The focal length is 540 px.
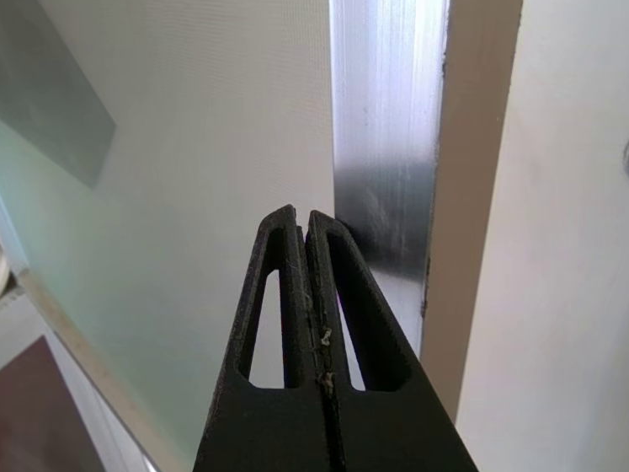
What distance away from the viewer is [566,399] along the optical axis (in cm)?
44.3

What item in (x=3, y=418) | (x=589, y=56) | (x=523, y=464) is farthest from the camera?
(x=3, y=418)

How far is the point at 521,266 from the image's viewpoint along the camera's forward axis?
406mm

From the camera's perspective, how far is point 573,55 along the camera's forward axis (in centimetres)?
31.8

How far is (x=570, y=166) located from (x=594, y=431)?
22.0 centimetres

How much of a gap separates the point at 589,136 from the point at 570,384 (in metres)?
0.20

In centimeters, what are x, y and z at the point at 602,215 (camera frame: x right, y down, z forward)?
(17.4, -1.3, 35.3)

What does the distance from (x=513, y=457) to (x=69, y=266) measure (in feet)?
1.47

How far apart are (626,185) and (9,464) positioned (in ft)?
2.58

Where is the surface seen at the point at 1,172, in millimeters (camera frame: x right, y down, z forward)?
(-324, -66, 539)

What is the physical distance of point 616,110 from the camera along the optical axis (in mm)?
320

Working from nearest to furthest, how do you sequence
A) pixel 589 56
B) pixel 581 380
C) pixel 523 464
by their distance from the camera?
pixel 589 56 < pixel 581 380 < pixel 523 464

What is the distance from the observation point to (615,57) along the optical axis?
0.31 meters

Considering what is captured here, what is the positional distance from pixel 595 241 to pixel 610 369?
10.3 cm

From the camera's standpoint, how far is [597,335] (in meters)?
0.40

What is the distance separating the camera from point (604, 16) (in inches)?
11.86

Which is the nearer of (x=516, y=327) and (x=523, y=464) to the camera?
(x=516, y=327)

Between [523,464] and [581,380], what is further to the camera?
[523,464]

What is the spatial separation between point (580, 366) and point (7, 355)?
638 mm

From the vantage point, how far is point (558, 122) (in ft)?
1.12

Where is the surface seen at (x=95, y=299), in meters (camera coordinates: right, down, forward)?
(-0.203, 0.059, 0.493)

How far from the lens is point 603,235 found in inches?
14.13
